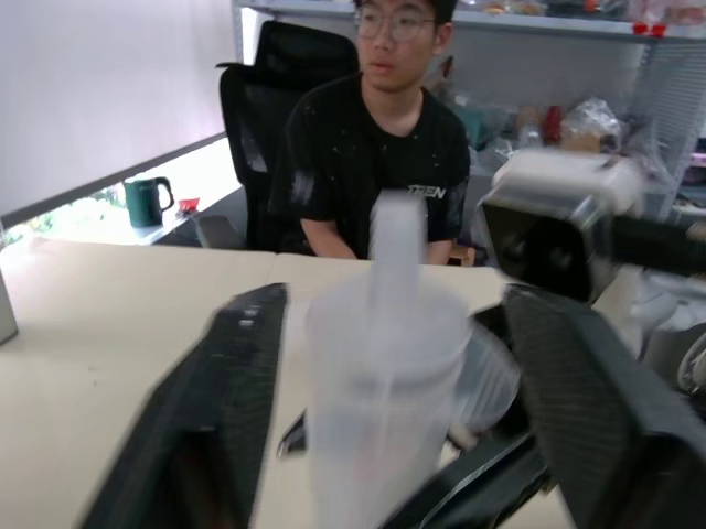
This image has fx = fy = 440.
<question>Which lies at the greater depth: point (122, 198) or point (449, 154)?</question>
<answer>Point (122, 198).</answer>
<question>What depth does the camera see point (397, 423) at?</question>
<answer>99 mm.</answer>
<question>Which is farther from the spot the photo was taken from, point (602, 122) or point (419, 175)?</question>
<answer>Point (602, 122).</answer>
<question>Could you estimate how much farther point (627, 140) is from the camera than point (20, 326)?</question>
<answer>1086 mm.</answer>
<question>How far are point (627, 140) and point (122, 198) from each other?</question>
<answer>1781 mm.</answer>
